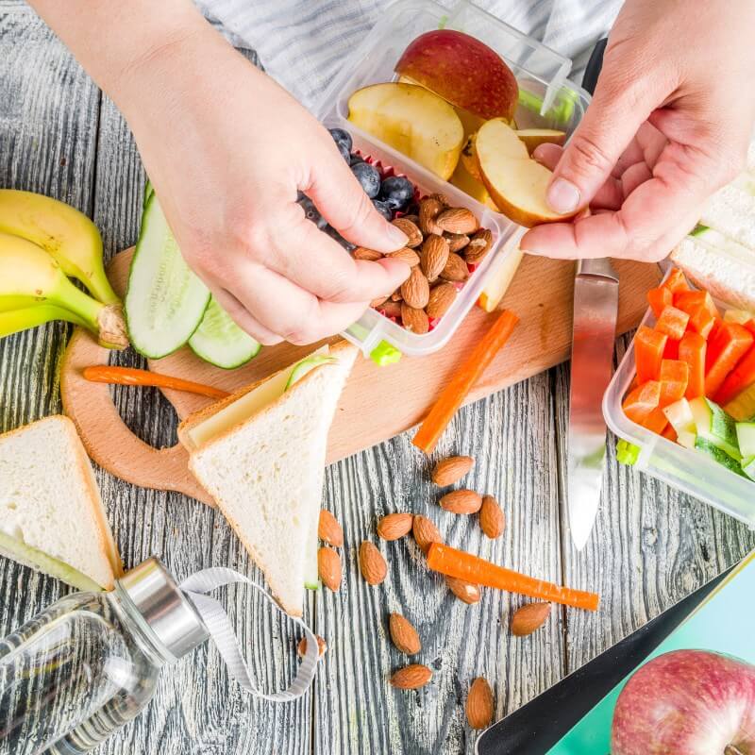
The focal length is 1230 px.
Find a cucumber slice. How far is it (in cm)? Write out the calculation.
Pixel: (161, 290)
Opposite edges: (154, 195), (165, 356)
Span in the image = √((165 − 154)² + (356 − 195)²) = 161 px
Physical span ≈ 8.7 cm
Distance = focal length × physical span ÷ span in the image = 1230 × 8.7 ÷ 161 = 66.5 cm
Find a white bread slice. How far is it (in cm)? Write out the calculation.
Pixel: (273, 470)
Opposite edges: (284, 610), (290, 368)
Span in the image = √((290 − 284)² + (610 − 368)²) = 242 px
Physical span ≈ 12.9 cm
Distance = focal length × physical span ÷ span in the image = 1230 × 12.9 ÷ 242 = 65.6 cm
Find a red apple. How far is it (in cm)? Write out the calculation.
Pixel: (461, 73)
Opposite edges: (409, 45), (516, 102)
Span in the image = √((516 − 409)² + (102 − 45)²) = 121 px
Physical span ≈ 6.4 cm
Distance = focal length × physical span ÷ span in the image = 1230 × 6.4 ÷ 121 = 65.1 cm
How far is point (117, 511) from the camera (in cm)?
68.7
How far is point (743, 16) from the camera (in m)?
0.574
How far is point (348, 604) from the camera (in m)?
0.686
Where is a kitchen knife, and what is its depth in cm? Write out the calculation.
Pixel: (589, 372)
Opposite edges: (578, 549), (604, 40)
Span in the image = √((604 − 578)² + (549 − 40)²) = 510 px
Physical span ≈ 28.9 cm
Distance = focal length × physical span ÷ span in the image = 1230 × 28.9 ÷ 510 = 69.7 cm
